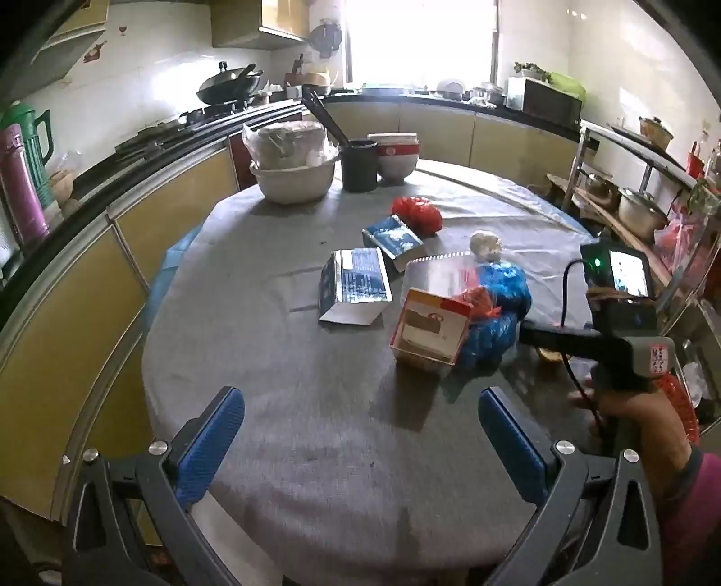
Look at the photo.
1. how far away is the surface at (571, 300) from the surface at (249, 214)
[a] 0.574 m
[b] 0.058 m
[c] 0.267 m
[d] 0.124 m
a
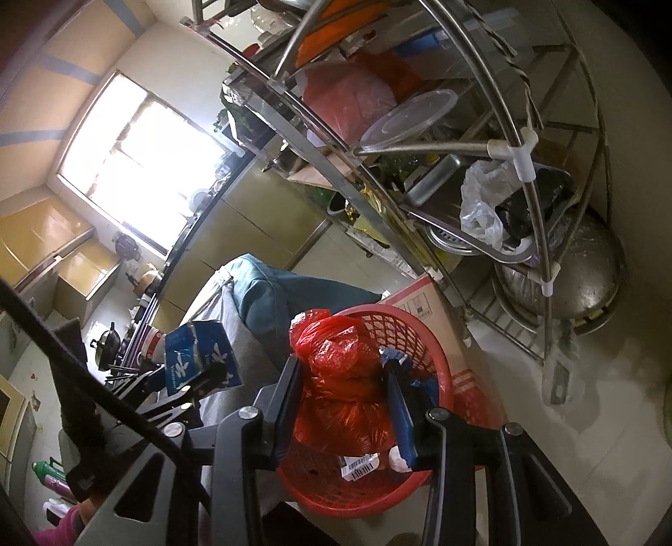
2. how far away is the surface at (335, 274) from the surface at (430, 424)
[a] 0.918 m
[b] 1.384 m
b
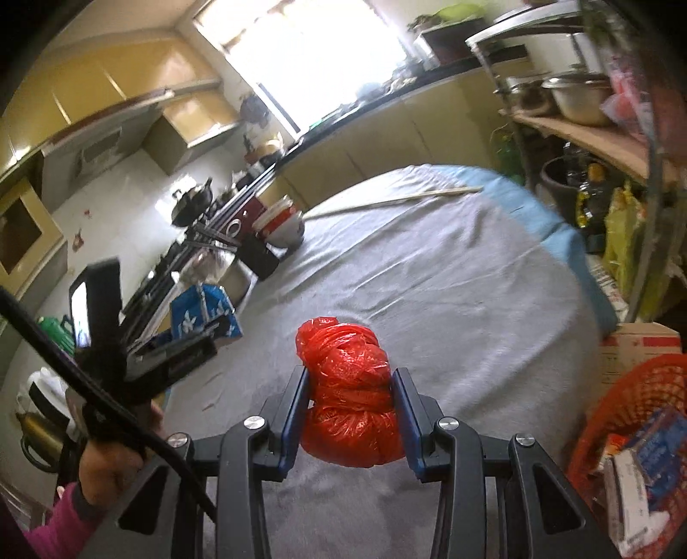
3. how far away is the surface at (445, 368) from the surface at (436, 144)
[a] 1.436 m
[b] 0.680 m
a
